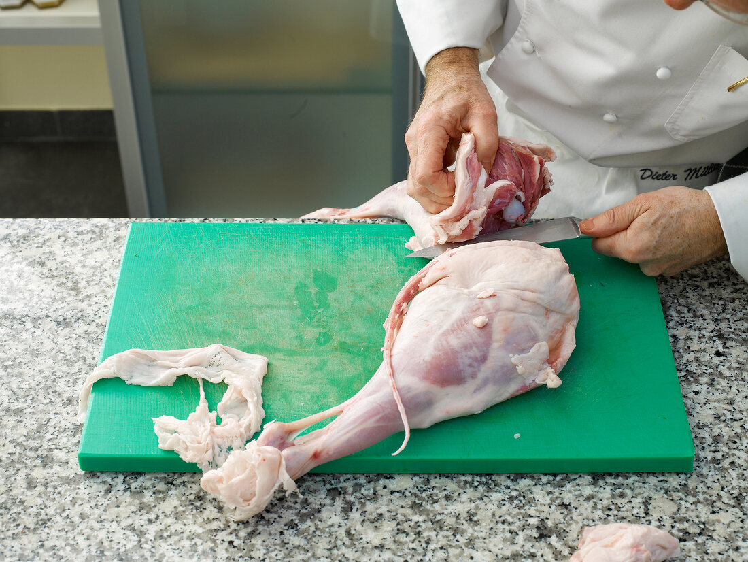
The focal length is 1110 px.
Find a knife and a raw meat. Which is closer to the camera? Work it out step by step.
Knife: pixel (516, 234), depth ≈ 124.3 cm
Raw meat: pixel (431, 364), depth ≈ 107.0 cm
Comparison: 107.0 < 124.3
Answer: raw meat
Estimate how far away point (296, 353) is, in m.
1.142
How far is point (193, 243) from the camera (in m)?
1.268
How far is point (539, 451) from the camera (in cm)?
105.0
